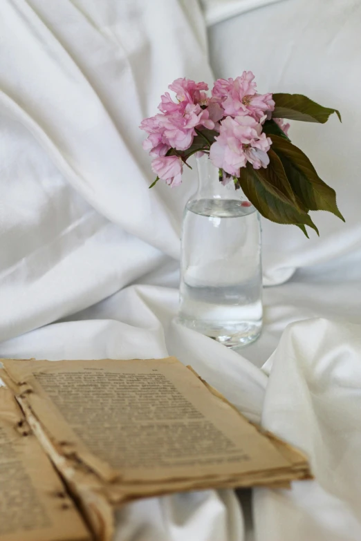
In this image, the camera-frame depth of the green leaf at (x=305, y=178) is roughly 0.807 metres.
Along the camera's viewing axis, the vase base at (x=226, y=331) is 0.889 metres out.
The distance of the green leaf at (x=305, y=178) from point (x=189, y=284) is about 0.162 metres.
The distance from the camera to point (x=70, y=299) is 0.926 metres.
